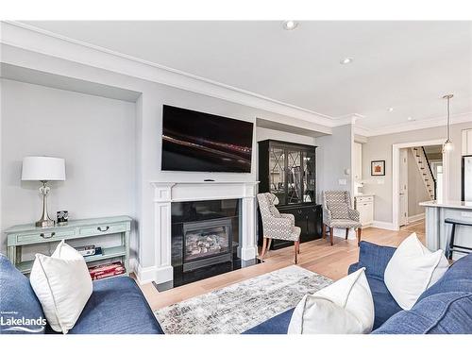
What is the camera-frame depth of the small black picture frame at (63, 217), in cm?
249.9
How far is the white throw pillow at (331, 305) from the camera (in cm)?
75.9
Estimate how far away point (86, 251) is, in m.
2.537
